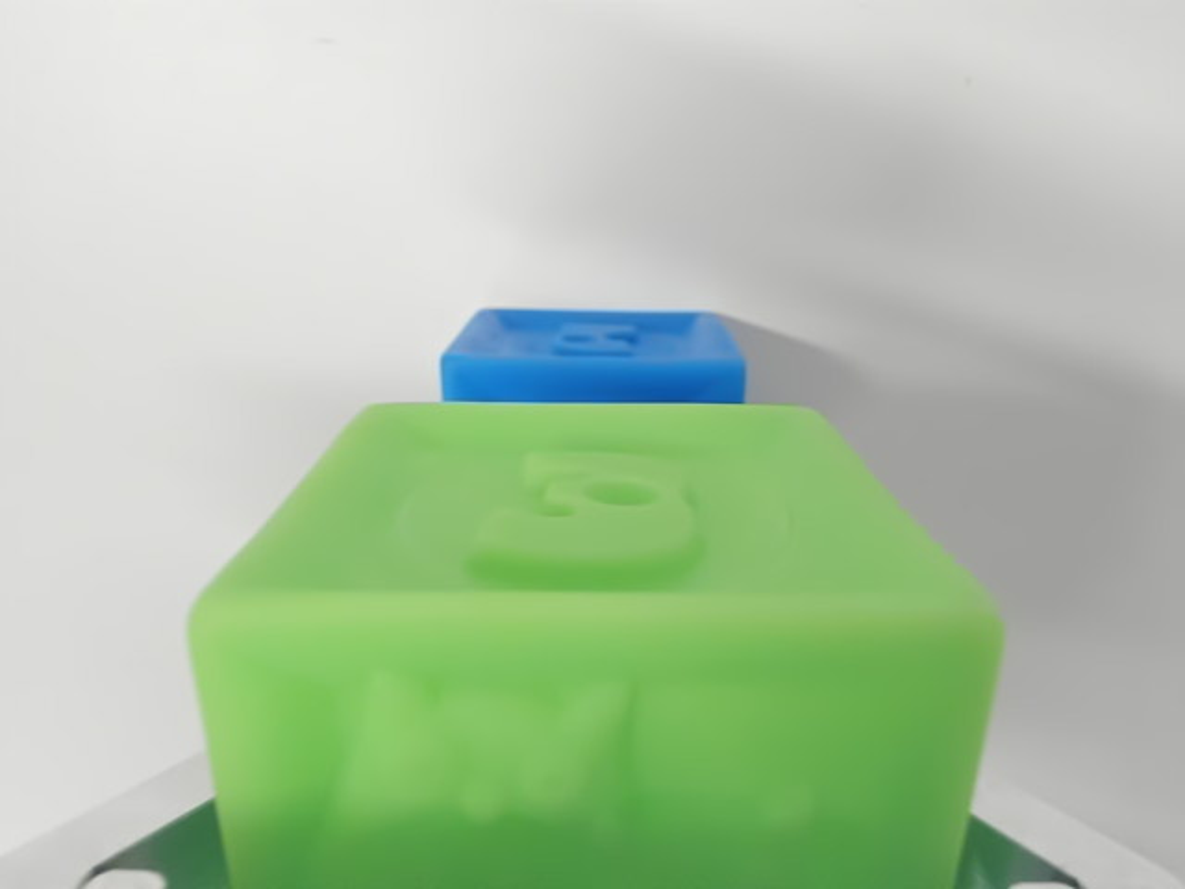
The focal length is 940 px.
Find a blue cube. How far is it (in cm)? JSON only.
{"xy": [511, 352], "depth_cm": 16.7}
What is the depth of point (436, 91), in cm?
19.5
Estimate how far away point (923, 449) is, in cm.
21.5
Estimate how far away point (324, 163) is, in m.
0.200
